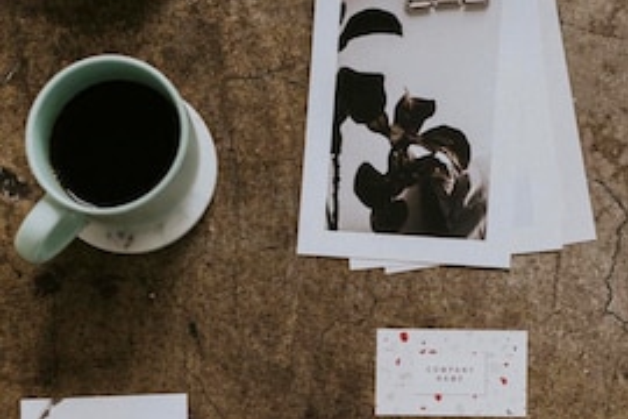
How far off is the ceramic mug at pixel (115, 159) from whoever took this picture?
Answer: Roughly 1.09m
